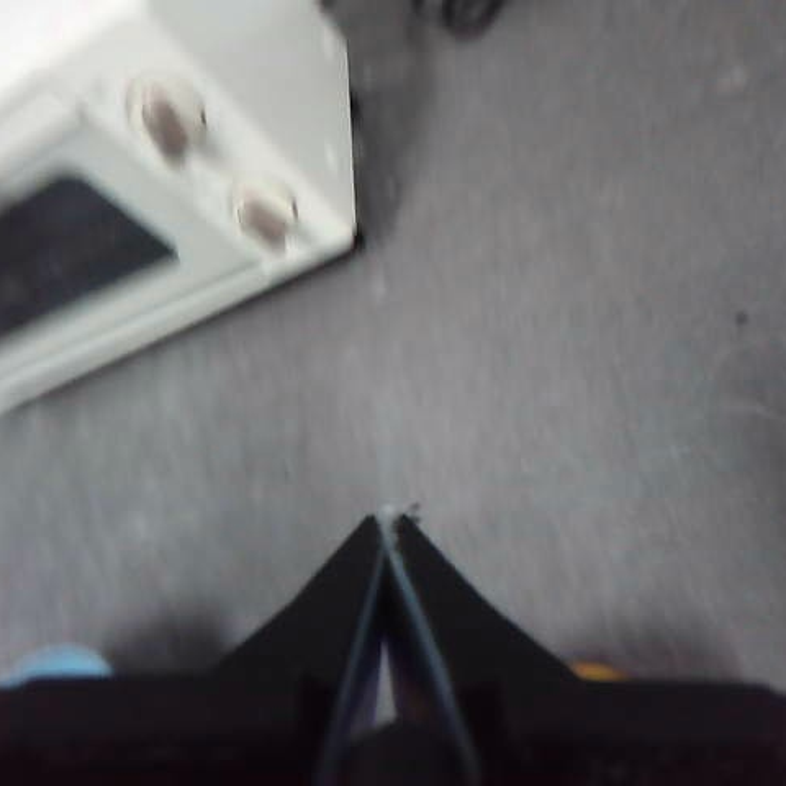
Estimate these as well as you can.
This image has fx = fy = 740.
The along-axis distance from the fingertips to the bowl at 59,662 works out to 18.2 centimetres.
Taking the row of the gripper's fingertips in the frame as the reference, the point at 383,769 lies below it.
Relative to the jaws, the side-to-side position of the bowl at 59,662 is 16.5 centimetres to the left.
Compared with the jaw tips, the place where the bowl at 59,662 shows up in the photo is lower.
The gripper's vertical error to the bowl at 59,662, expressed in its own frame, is 18.9 centimetres down.
